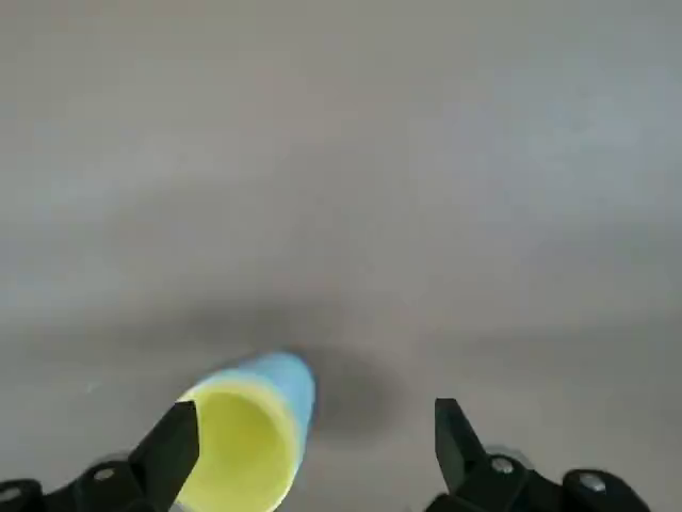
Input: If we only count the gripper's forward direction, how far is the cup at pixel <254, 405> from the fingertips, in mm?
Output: Approximately 77mm
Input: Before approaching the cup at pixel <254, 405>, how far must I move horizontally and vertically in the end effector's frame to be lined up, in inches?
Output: 1.7in left; 1.6in down
